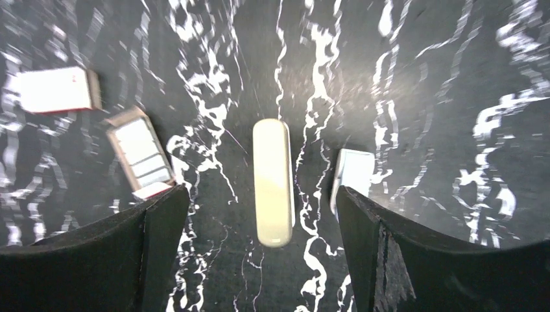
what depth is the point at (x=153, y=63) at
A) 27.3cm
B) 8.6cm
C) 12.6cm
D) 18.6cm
A) 27.3cm
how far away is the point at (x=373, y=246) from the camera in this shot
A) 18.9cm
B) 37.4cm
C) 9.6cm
C) 9.6cm
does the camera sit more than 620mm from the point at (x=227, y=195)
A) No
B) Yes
A) No
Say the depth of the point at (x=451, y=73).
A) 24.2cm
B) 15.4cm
A) 24.2cm
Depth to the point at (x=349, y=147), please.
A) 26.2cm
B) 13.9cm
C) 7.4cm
A) 26.2cm
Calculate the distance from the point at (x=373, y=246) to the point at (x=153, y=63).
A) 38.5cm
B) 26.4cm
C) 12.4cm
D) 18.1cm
B) 26.4cm
